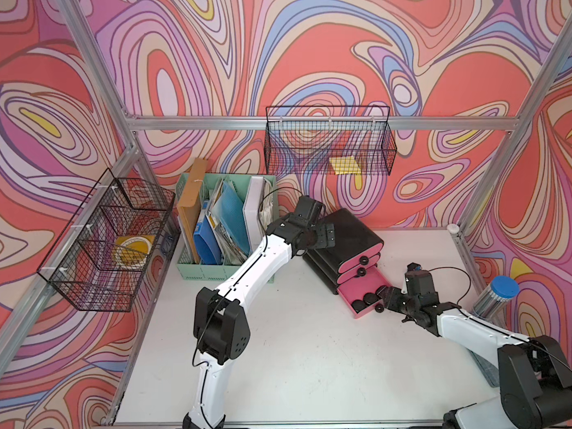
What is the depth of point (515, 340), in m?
0.50
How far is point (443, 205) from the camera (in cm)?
117.7
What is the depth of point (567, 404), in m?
0.44
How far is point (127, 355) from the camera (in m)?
0.94
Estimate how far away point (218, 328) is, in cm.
55.8
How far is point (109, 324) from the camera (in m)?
0.86
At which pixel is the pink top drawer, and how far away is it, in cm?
(364, 259), 92.9 cm
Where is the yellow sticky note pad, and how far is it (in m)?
(346, 165), 0.930 m
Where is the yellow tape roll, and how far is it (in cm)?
(131, 251), 71.1 cm
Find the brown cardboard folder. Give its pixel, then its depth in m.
(189, 210), 0.823 m
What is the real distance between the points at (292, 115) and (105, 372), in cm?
92.2
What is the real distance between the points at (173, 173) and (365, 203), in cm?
71.8
